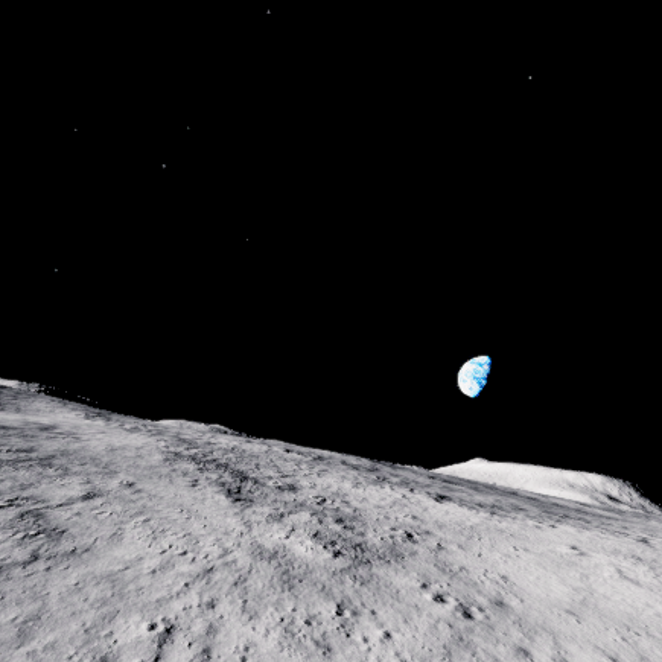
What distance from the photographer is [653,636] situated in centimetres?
1431

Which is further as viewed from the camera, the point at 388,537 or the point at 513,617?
the point at 388,537

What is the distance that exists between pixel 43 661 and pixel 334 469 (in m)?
45.1

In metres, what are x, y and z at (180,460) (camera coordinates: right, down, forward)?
(-12.18, 10.66, 37.20)

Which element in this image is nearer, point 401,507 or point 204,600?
point 204,600

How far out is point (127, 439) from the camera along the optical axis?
46191 mm

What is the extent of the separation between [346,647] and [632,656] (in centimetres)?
768

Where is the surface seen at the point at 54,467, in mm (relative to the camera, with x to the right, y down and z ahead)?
(-16006, 8065, 25958)

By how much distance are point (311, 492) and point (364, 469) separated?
31.2 metres

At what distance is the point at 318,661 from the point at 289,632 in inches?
54.7

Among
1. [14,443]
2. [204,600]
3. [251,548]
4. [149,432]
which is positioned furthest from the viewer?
[149,432]

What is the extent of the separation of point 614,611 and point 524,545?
27.0 feet

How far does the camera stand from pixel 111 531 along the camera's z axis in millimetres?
17310

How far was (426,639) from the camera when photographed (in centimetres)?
1253

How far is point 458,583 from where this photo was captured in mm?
17135

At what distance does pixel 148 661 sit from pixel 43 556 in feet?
22.2

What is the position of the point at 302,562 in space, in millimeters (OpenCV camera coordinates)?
(-1114, 8696, 17262)

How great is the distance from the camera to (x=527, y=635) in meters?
13.6

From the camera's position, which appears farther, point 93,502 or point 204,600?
point 93,502

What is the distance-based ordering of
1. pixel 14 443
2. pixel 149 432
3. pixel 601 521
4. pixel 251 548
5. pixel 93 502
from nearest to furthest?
pixel 251 548 → pixel 93 502 → pixel 14 443 → pixel 601 521 → pixel 149 432

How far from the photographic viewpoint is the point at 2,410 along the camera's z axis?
61493 mm

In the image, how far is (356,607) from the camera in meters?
13.9

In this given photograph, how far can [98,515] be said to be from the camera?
19.0 meters
